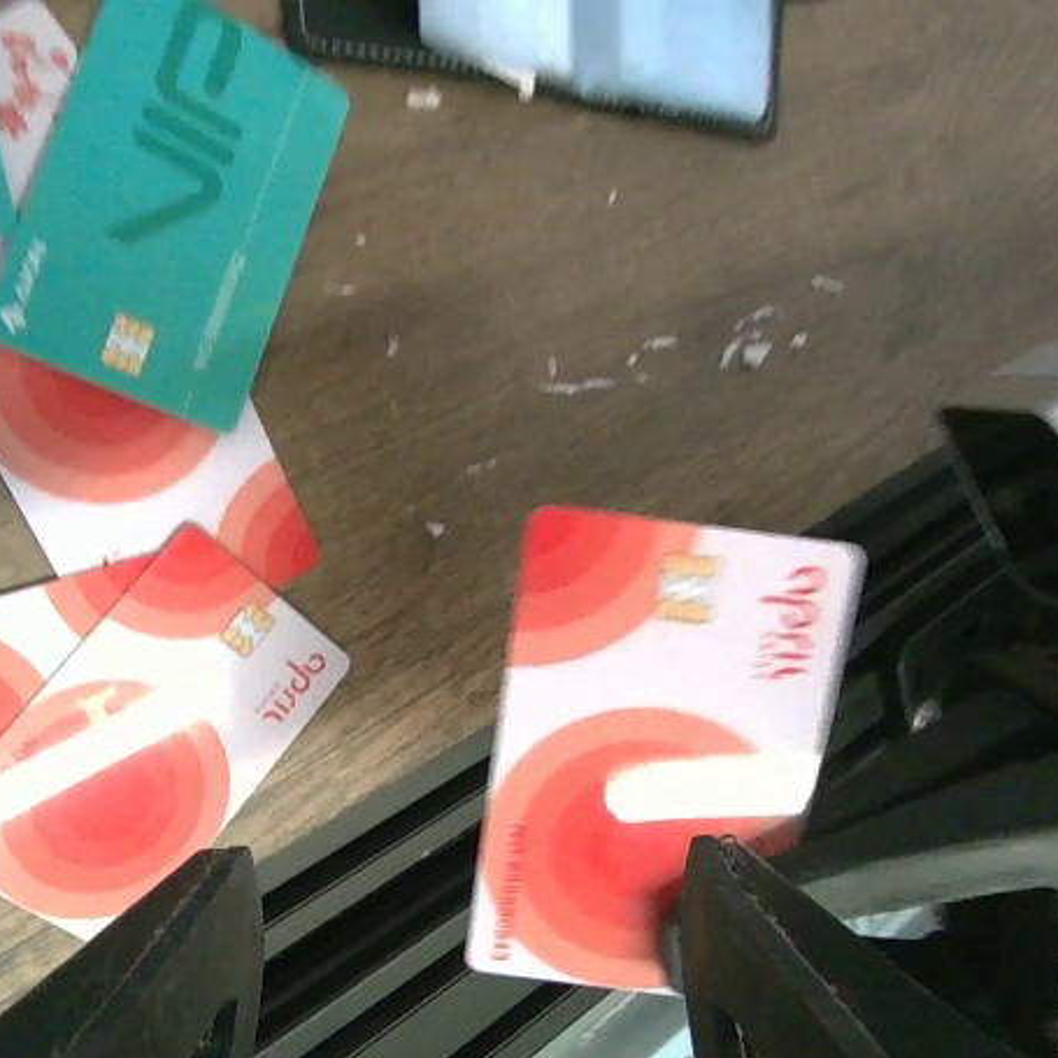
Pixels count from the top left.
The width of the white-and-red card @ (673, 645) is 54 millimeters.
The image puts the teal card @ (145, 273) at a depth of 191 millimeters.
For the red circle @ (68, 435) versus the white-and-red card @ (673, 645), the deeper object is the red circle.
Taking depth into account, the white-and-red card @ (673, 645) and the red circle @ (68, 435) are 128 millimeters apart.
